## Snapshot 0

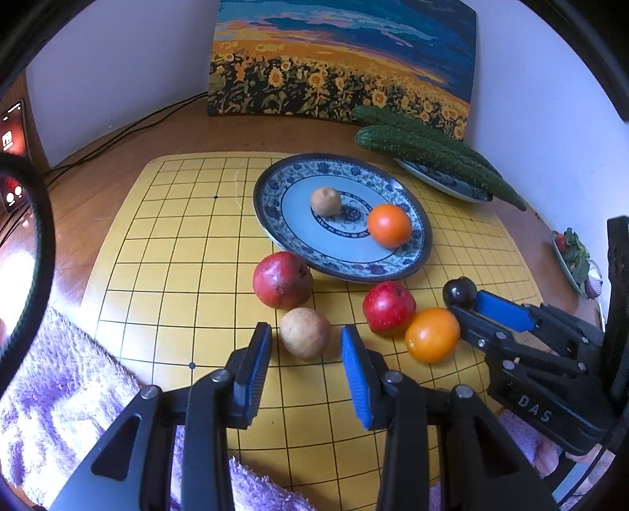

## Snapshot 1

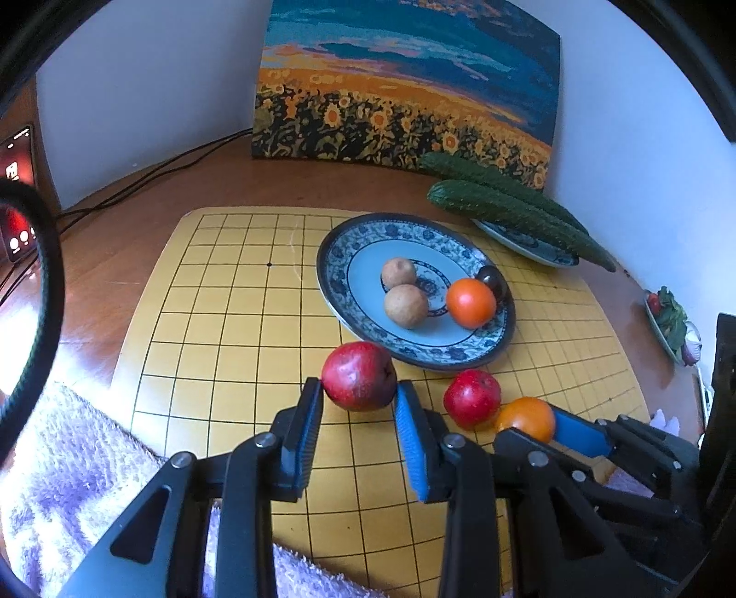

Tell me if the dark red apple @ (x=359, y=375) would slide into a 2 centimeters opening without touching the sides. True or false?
false
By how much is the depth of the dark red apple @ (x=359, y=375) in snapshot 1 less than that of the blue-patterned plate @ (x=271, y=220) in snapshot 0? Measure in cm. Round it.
6
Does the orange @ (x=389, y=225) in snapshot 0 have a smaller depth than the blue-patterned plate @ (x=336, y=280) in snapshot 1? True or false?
true
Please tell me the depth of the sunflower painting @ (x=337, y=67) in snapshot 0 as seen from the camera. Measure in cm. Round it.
28
